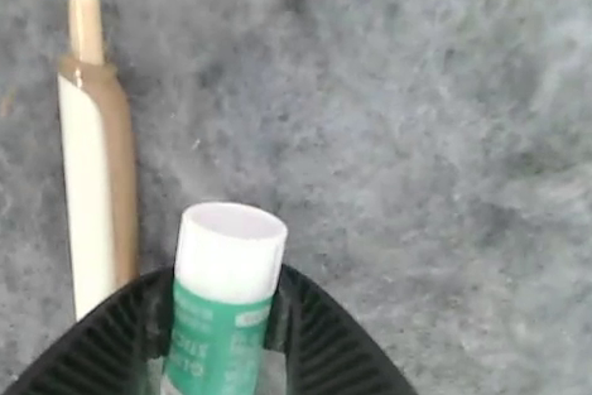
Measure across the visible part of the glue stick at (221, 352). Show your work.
Real size ~ 1.9 cm
Endpoints: (171, 346), (261, 358)
Size in pixels = sqrt((261 - 171)**2 + (358 - 346)**2) = 91 px
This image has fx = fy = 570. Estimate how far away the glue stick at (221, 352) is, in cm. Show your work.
Distance = focal length * real size / size in pixels = 570 * 1.9 / 91 = 11.9 cm
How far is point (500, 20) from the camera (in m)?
0.11
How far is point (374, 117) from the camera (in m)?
0.12
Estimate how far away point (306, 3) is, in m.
0.11
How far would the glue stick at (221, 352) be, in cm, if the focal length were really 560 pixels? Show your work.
Distance = focal length * real size / size in pixels = 560 * 1.9 / 91 = 11.7 cm
